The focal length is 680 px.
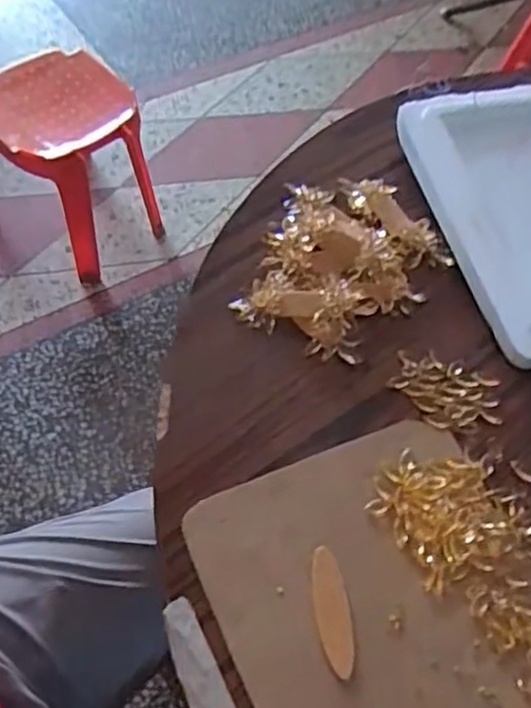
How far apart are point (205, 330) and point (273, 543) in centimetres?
16.3

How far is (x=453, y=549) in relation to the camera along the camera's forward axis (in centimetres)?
40.5

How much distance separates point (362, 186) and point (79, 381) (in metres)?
0.895

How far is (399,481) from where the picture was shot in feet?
1.404

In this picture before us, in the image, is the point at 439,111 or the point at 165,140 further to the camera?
the point at 165,140

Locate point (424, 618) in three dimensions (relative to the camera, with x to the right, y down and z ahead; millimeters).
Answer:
(91, 152, 386)

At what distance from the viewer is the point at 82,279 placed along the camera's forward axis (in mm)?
1422

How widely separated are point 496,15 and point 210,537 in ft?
6.798

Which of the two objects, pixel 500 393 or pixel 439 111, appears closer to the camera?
pixel 500 393

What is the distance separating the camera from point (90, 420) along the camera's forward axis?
4.207ft

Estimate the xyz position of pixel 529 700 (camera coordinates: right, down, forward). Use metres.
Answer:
(0.144, 0.189, 0.365)

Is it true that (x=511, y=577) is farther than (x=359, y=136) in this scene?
No

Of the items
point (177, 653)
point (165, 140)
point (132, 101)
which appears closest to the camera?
point (177, 653)

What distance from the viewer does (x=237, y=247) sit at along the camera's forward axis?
53.4cm

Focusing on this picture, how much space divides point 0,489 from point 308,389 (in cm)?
86.8

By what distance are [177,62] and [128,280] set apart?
32.06 inches

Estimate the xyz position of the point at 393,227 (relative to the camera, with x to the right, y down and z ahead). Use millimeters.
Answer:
(96, -95, 527)

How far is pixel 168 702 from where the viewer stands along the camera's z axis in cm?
99.4

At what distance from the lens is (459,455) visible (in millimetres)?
448

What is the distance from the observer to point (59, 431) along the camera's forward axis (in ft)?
4.105

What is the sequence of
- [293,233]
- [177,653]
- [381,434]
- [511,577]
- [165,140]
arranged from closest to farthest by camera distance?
[177,653]
[511,577]
[381,434]
[293,233]
[165,140]

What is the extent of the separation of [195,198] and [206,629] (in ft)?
4.353

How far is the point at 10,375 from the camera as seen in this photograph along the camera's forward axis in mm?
1288
